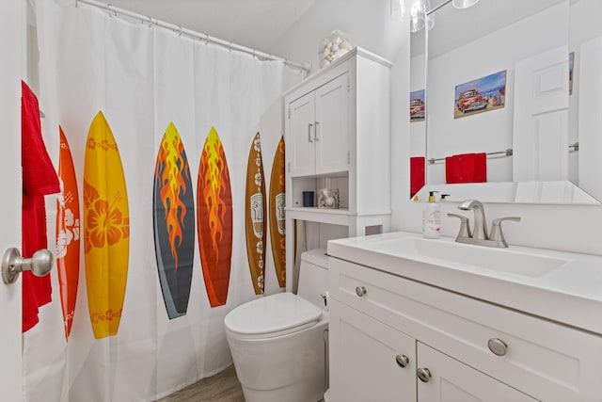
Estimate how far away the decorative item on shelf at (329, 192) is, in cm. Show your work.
Opposite edges: (329, 177), (329, 208)
Actual size: about 19.6 cm
Size in the image = 208 - 177 = 31 px
Focal length: about 280 px
Distance = focal length * actual size / size in the image = 280 * 19.6 / 31 = 177.0 cm
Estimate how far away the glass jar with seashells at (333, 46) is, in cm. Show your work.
Opposite edges: (319, 64), (351, 42)
Actual size: about 22.8 cm
Size in the image = sqrt((351 - 319)^2 + (64 - 42)^2) = 39 px
Distance = focal length * actual size / size in the image = 280 * 22.8 / 39 = 163.7 cm
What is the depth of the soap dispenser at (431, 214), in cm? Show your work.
Opposite edges: (432, 191), (432, 238)
Actual size: about 20.5 cm
Size in the image = 238 - 191 = 47 px
Distance = focal length * actual size / size in the image = 280 * 20.5 / 47 = 122.1 cm
